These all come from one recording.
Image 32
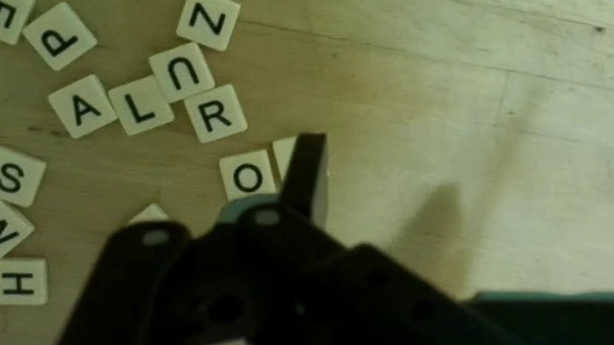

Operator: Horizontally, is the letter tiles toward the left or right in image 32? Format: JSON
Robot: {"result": "left"}
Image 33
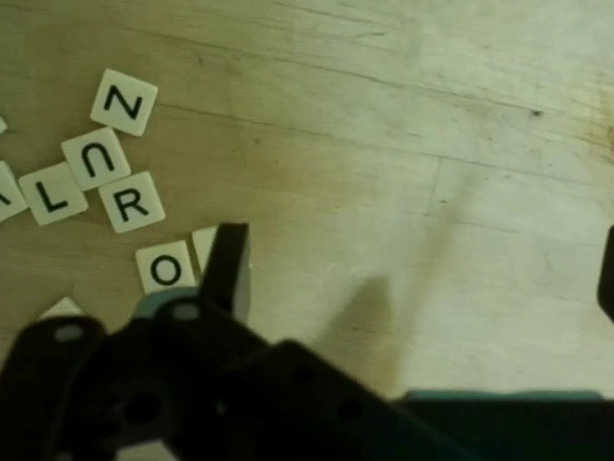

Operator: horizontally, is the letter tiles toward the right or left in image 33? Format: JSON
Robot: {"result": "left"}
